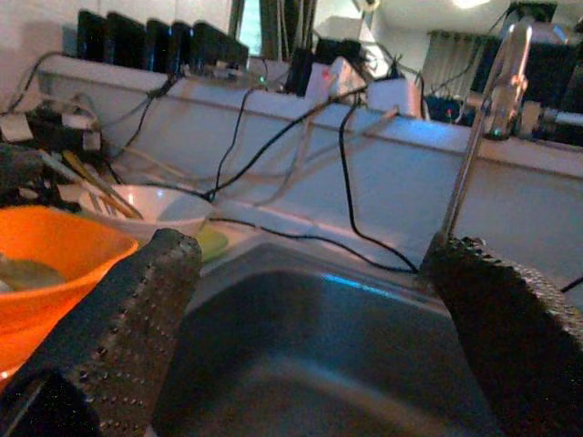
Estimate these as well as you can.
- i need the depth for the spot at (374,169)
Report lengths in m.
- 0.554 metres, roughly.
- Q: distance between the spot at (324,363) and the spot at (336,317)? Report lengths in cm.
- Best guess: 7.4 centimetres.
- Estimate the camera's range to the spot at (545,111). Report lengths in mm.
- The camera is 290 millimetres from the spot at (545,111).
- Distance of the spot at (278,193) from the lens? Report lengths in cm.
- 63.0 centimetres, roughly.
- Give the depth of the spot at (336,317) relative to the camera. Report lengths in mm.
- It's roughly 523 millimetres from the lens.
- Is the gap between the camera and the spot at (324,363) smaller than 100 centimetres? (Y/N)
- Y
